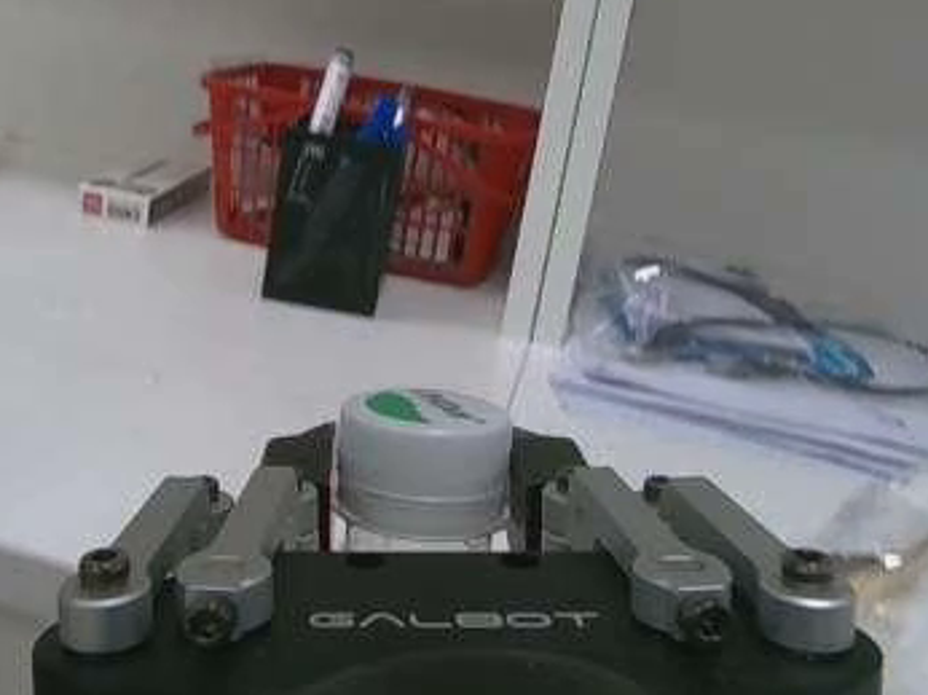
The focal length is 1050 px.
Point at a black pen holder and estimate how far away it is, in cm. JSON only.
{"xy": [339, 183], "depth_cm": 63.0}
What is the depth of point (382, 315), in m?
0.656
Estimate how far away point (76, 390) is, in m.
0.486
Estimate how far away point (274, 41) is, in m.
0.901
